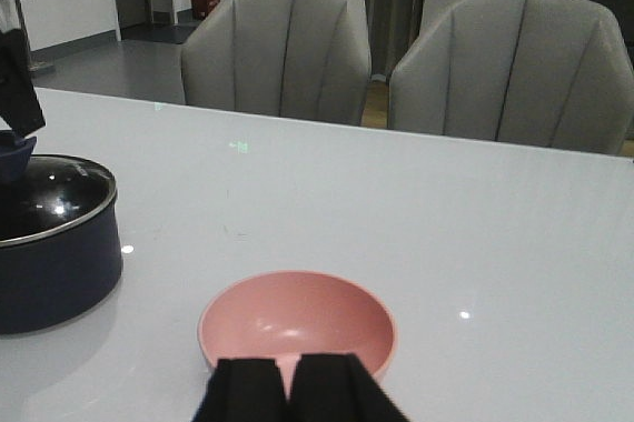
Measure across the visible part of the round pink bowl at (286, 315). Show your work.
Actual span ≈ 13.6 cm
Opposite edges: (199, 342), (391, 317)
Apparent span = √((391 − 199)² + (342 − 317)²) = 194 px
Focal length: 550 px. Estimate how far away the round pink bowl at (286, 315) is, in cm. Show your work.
Depth = focal length × actual span / apparent span = 550 × 13.6 / 194 = 38.6 cm
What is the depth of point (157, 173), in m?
0.73
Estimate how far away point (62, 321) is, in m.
0.46
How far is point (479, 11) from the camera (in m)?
1.17
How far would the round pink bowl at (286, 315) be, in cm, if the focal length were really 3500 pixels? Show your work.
Depth = focal length × actual span / apparent span = 3500 × 13.6 / 194 = 245.4 cm
